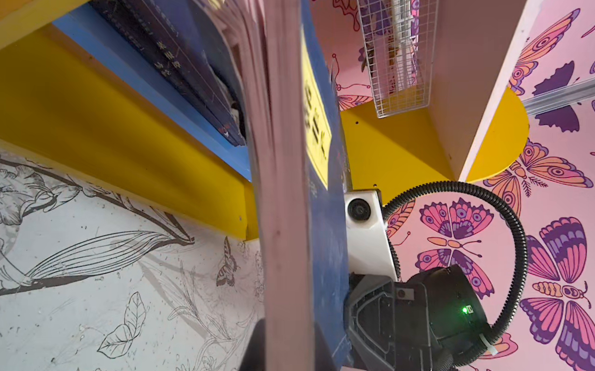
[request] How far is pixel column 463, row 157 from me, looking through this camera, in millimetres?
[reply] 456 millimetres
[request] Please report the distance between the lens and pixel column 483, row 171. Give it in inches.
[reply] 20.6 inches
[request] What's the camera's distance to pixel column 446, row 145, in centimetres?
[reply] 52.9 centimetres
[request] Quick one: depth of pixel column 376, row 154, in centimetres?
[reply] 59.7 centimetres
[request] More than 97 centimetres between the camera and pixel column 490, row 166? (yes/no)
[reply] no
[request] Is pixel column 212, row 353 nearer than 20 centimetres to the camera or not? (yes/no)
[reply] no
